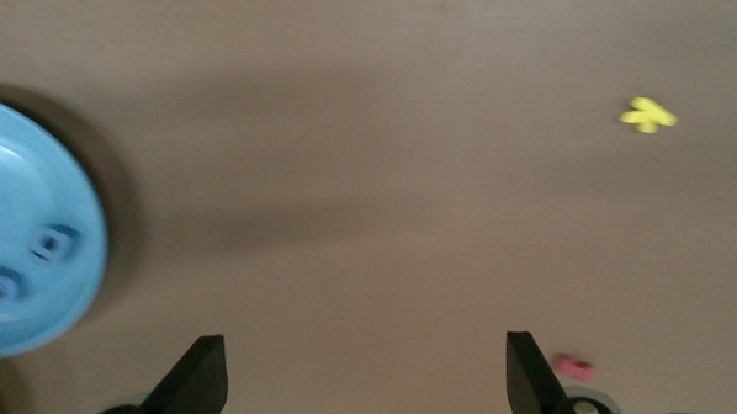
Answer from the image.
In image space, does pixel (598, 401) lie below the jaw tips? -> Yes.
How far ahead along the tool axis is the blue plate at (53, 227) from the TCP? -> Still 18.7 centimeters.
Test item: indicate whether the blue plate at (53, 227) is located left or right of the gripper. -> The blue plate at (53, 227)? left.
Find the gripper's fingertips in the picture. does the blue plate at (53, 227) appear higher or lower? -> The blue plate at (53, 227) is higher in the picture.
